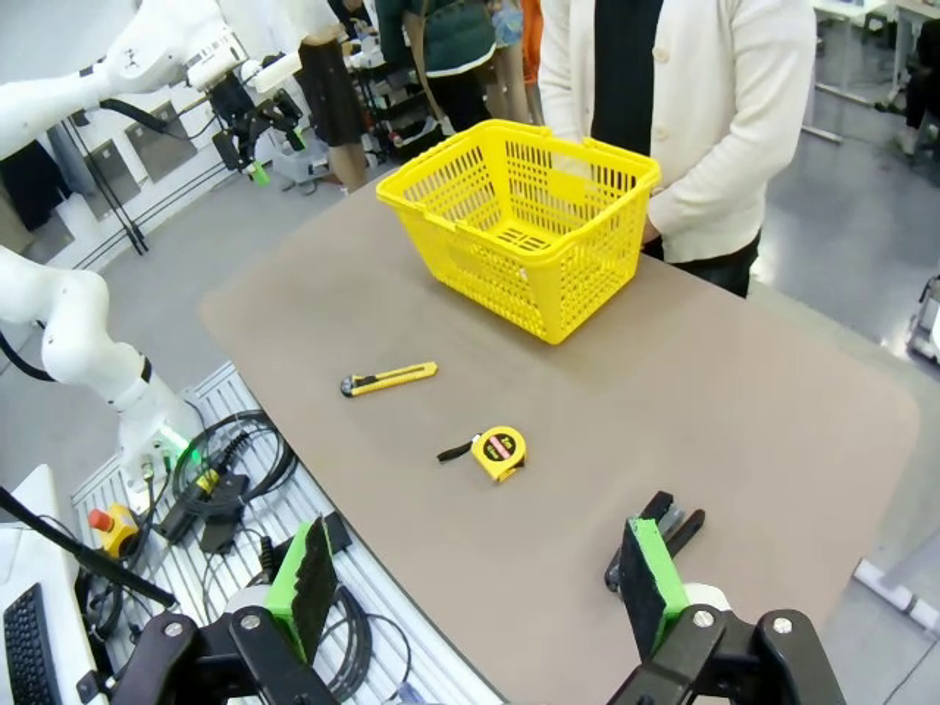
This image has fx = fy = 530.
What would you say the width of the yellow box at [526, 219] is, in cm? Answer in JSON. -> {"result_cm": 39.1}
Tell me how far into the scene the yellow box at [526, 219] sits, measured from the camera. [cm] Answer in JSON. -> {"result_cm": 90.7}
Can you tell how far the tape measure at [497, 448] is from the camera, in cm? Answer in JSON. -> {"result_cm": 61.7}
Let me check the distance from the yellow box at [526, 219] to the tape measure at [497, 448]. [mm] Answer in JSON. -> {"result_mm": 461}
